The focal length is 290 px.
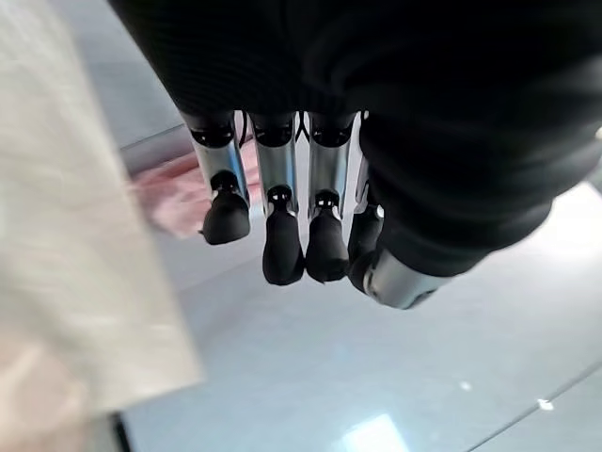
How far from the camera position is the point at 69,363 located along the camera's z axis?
0.550 feet

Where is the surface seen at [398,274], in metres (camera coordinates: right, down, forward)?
(0.028, 0.010, 0.088)

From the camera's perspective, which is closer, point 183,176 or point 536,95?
point 536,95

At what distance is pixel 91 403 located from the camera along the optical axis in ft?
0.561

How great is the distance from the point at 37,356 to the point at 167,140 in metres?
0.560

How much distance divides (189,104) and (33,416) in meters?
0.166

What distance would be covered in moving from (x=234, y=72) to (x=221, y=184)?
3.18 inches

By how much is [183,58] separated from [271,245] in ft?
0.278

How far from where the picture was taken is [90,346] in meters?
0.184

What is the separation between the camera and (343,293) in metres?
1.327

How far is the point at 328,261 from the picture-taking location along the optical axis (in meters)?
0.123

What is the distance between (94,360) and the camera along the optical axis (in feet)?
0.604

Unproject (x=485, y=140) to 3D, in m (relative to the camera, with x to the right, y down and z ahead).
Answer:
(0.027, -0.015, 0.044)

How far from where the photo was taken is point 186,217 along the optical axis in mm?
768

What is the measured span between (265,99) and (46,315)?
18.5 centimetres

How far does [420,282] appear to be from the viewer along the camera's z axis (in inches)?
3.36

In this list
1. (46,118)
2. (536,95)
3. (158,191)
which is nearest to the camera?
(536,95)

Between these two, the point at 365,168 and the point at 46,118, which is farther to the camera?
the point at 46,118

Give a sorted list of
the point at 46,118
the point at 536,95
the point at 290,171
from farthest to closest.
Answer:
the point at 46,118
the point at 290,171
the point at 536,95

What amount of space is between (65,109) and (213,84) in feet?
0.947

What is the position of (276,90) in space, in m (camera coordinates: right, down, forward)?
(-0.006, -0.031, 0.060)

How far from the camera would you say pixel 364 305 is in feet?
4.312

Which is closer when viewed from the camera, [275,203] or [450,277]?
[450,277]
